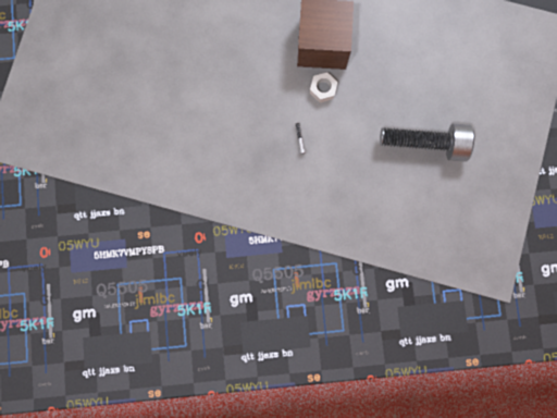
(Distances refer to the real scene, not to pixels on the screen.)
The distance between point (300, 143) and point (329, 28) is 118 millimeters.
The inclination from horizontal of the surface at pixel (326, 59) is 90°.
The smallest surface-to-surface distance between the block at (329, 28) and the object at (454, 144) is 76 millimeters.
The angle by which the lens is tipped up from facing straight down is 8°.
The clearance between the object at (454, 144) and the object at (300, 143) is 76 millimeters.
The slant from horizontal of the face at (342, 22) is 0°.
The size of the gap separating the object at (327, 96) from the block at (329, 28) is 9 millimeters.
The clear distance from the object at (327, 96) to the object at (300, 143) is 32 millimeters.
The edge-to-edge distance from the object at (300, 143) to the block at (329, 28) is 62 millimeters.
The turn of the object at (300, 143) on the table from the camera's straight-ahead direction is 8°.
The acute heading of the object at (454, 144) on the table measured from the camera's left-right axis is 5°.
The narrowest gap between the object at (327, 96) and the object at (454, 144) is 60 millimeters.
